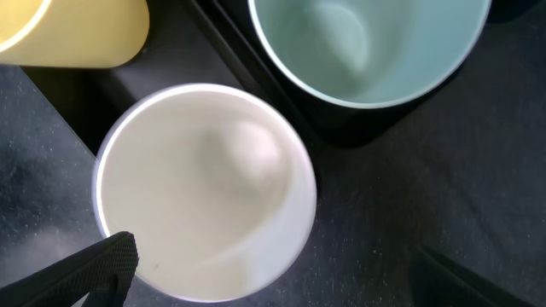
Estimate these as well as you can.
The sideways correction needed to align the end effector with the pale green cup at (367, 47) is 0.056 meters to the right.
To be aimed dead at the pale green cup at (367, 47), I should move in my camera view up.
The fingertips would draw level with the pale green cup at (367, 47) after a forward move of 0.112 meters.
